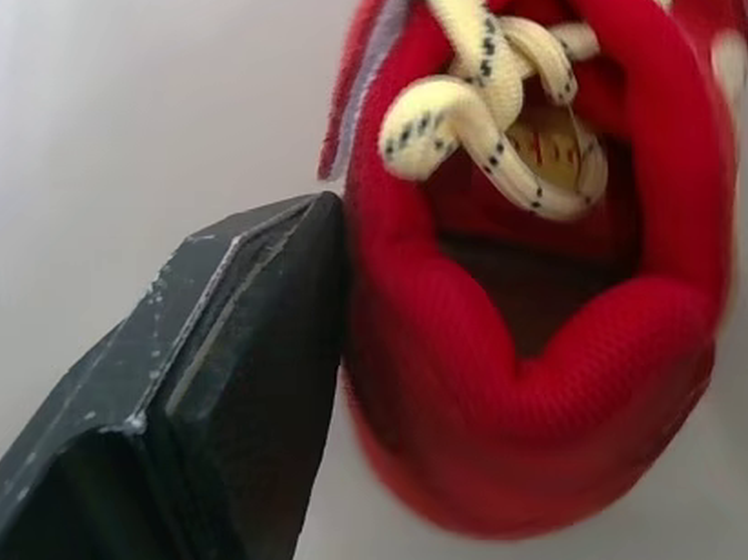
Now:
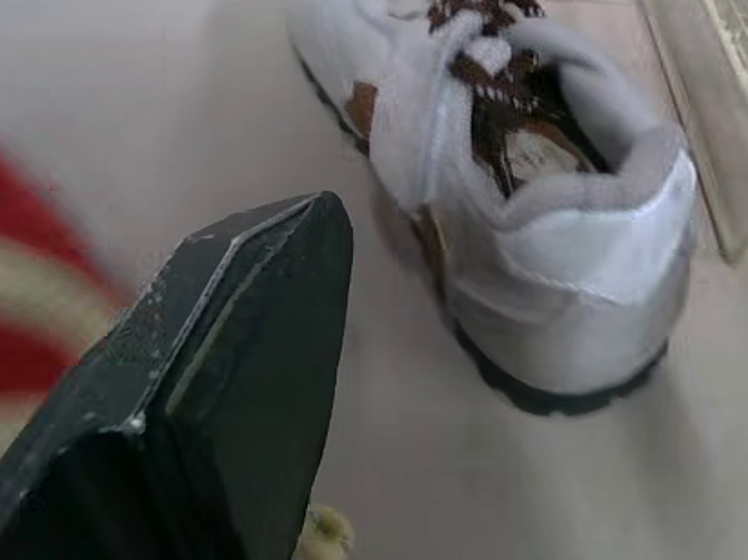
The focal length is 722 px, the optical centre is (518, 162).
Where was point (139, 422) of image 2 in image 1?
on the gripper
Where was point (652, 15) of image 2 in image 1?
out of view
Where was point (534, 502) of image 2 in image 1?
out of view
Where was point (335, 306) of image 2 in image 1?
on the gripper
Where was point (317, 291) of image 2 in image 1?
on the gripper
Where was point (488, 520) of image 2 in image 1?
out of view
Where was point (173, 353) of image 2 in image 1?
on the gripper
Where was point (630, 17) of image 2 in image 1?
out of view
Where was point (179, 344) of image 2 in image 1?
on the gripper
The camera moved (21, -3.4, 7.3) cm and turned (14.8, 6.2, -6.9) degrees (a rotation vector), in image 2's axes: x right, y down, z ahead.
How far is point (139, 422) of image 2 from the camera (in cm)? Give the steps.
Same point in image 1: it moves with the camera, so can't triangulate
Depth by eye ~ 5.5 cm
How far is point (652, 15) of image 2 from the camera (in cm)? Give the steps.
Same point in image 1: out of view, so can't triangulate
Depth by eye ~ 27.5 cm
